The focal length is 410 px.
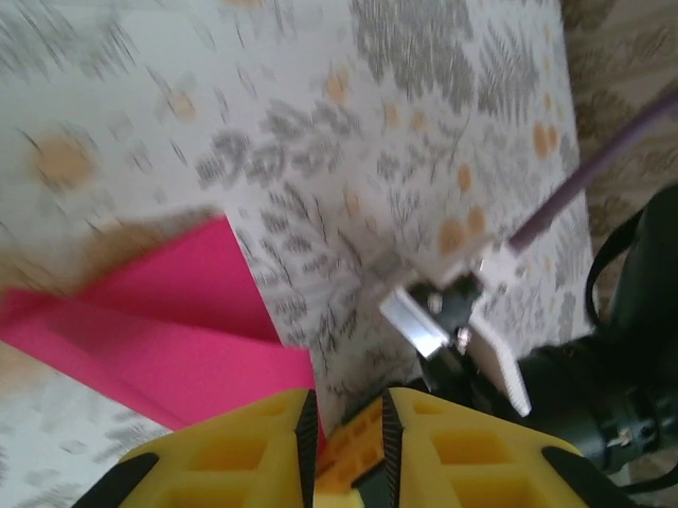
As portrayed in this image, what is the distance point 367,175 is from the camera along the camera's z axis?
0.237 meters

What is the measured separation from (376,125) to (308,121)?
0.054 metres

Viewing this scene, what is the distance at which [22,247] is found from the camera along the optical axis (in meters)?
0.125

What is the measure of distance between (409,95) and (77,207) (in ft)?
0.683

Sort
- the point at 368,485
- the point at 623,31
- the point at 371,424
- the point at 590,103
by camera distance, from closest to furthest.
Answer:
the point at 368,485 → the point at 371,424 → the point at 623,31 → the point at 590,103

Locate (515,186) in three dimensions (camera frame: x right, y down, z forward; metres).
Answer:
(0.162, -0.064, 0.386)

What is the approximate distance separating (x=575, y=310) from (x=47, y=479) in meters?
0.534

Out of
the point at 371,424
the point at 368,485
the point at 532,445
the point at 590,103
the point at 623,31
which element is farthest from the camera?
the point at 590,103

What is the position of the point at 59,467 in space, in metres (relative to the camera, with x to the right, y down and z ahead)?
(-0.090, 0.067, 0.129)

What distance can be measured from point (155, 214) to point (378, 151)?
13.8 centimetres

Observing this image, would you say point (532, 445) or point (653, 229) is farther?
point (653, 229)

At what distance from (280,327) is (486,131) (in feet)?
0.845

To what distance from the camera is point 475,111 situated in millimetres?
334

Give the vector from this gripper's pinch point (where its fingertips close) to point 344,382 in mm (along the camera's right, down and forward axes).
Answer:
(-1, 34, 126)

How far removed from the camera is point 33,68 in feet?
0.420

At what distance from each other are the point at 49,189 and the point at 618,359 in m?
0.230

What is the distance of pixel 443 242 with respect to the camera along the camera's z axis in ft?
0.961

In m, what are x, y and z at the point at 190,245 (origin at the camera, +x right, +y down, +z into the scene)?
(-0.059, -0.004, 0.160)

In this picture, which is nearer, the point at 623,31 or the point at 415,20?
the point at 415,20

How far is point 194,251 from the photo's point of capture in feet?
0.529

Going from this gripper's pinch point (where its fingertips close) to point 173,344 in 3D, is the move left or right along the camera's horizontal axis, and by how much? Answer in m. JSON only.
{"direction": "left", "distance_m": 0.064}

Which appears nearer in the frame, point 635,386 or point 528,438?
point 528,438

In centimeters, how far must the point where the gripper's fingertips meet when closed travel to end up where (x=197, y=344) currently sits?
8.7

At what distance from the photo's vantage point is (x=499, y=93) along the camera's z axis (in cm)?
36.8

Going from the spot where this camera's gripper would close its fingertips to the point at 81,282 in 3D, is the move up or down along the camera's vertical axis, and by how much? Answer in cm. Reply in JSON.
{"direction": "up", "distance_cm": 2.5}

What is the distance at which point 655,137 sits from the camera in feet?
1.657

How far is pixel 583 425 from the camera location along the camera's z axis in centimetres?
17.1
